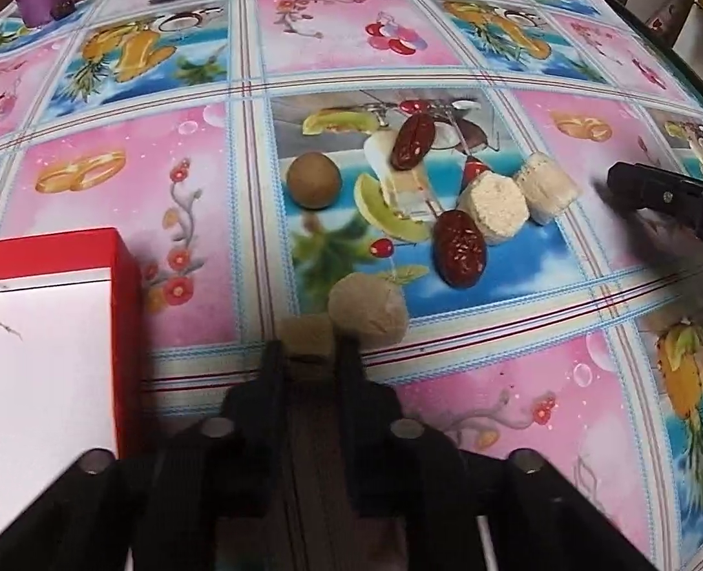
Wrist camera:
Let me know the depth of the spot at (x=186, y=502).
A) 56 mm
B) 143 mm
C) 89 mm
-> A)
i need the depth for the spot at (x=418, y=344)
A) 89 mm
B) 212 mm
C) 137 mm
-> C)
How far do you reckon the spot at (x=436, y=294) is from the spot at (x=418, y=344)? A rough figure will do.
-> 21 mm
